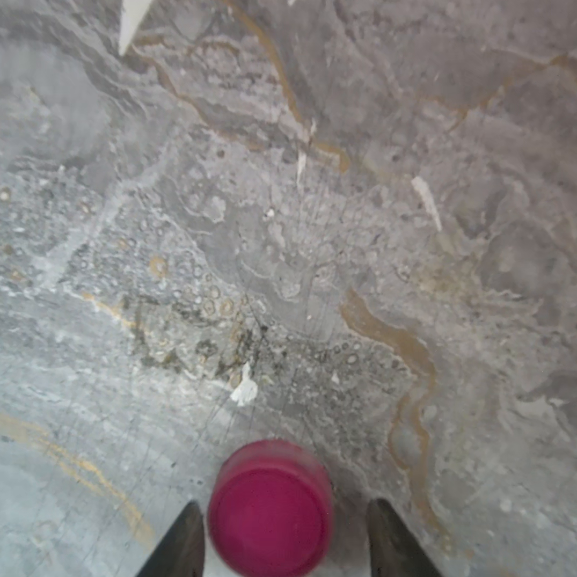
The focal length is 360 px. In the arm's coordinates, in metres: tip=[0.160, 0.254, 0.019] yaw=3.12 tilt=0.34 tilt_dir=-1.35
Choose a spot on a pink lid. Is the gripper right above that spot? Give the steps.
Pink lid: pixel (269, 516)
Where the gripper would land: (292, 522)
Gap right in the picture ≈ -0.004 m
Gap up in the picture ≈ 0.010 m
Picture right, in the arm's axes = (cos(yaw), sin(yaw)) = (cos(3.12), sin(3.12)) = (-1.000, 0.022)
Picture up, in the arm's axes = (-sin(yaw), cos(yaw)) = (-0.022, -1.000)
Move = gap right × picture right + gap up × picture up = -0.004 × (-1.000, 0.022) + 0.010 × (-0.022, -1.000) = (0.004, -0.010) m
New position = tip + move = (0.160, 0.254) + (0.004, -0.010) = (0.164, 0.244) m
Length of the move = √(0.004² + (-0.010)²) = 0.011 m
Lined up (within 0.02 m)? 0.011 < 0.02, so yes
